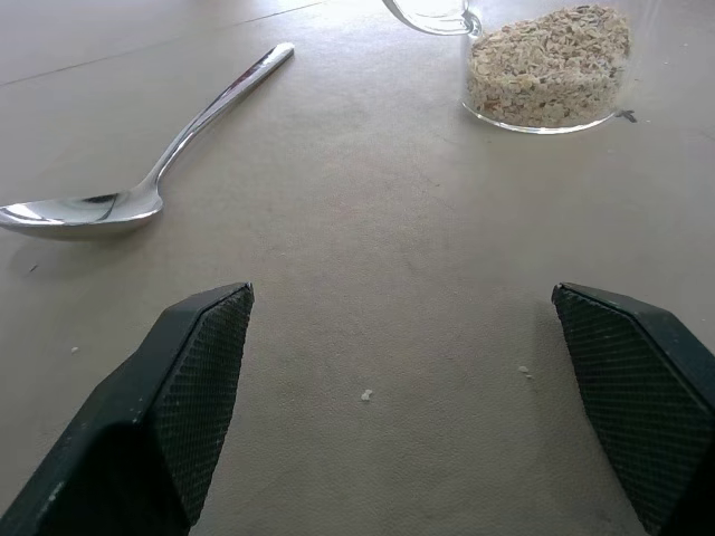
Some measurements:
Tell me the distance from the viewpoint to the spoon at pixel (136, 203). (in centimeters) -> About 13.9 centimeters from the camera.
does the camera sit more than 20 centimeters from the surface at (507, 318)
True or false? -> False.
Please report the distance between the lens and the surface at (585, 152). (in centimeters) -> 14.9 centimeters from the camera.
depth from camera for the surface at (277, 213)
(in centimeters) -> 14.1 centimeters.
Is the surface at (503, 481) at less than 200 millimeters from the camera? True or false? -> True.
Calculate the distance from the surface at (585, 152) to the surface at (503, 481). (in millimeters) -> Just about 111 millimeters.
